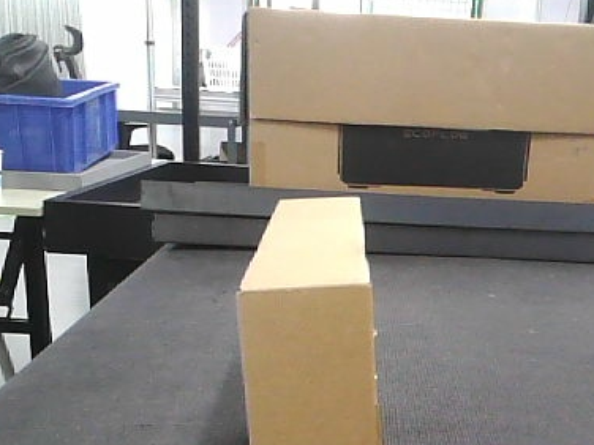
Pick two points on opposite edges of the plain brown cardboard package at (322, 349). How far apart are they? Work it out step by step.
Real size: about 5.3 cm
Opposite edges: (243, 356), (373, 346)
Size in pixels = sqrt((373 - 243)^2 + (356 - 346)^2) = 130 px
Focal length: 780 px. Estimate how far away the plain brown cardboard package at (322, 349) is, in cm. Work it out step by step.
Depth = focal length * real size / size in pixels = 780 * 5.3 / 130 = 31.8 cm
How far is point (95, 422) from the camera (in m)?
0.516
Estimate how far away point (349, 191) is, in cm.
98.2
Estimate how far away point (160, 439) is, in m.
0.494
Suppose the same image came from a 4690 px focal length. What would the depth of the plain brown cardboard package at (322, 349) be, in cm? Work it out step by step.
Depth = focal length * real size / size in pixels = 4690 * 5.3 / 130 = 191.2 cm
